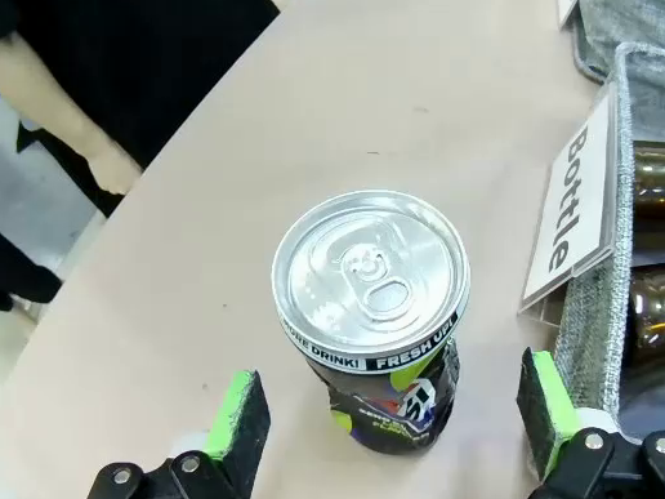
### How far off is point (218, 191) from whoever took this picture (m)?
0.330 m

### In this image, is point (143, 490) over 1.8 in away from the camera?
yep

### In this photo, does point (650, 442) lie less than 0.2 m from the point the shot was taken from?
yep

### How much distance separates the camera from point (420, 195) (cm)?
30.2 cm

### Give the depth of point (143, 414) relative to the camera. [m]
0.244 m

